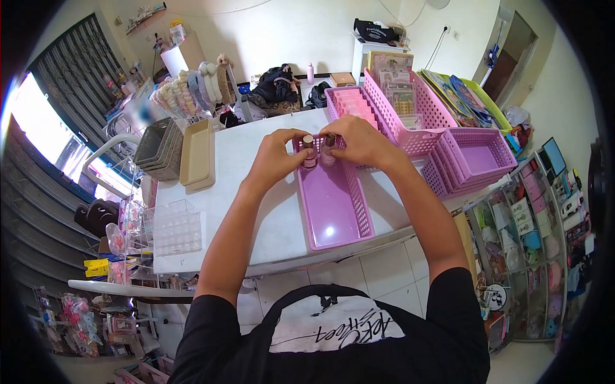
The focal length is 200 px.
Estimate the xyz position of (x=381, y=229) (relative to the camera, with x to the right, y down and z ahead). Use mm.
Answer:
(170, 90, 401)

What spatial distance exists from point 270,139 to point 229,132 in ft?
0.802

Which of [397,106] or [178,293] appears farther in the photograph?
[178,293]

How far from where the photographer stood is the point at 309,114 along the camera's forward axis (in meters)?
0.551

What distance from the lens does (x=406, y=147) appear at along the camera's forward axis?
42.4 centimetres

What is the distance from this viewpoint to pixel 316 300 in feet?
1.200

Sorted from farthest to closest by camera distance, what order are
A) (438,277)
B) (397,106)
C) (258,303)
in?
(258,303) → (397,106) → (438,277)

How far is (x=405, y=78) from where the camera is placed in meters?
0.435

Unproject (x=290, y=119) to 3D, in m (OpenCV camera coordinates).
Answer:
(-0.036, -0.196, 0.544)

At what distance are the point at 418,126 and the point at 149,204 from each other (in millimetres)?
861

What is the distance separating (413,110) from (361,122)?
0.835 ft

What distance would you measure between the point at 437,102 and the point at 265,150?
1.530ft

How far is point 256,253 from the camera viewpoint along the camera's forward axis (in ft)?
1.280

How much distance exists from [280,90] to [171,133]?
6.087 feet

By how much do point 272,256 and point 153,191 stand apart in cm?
51.3

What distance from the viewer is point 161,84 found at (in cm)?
50.3

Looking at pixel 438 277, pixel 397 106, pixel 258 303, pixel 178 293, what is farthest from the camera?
pixel 258 303

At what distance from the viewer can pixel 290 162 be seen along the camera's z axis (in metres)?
0.363

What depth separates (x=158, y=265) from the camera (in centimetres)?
37.3

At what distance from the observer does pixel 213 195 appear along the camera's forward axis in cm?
45.2

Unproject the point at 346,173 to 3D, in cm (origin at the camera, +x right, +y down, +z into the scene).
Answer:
(10.0, -3.3, 44.7)

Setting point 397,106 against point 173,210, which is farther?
point 397,106
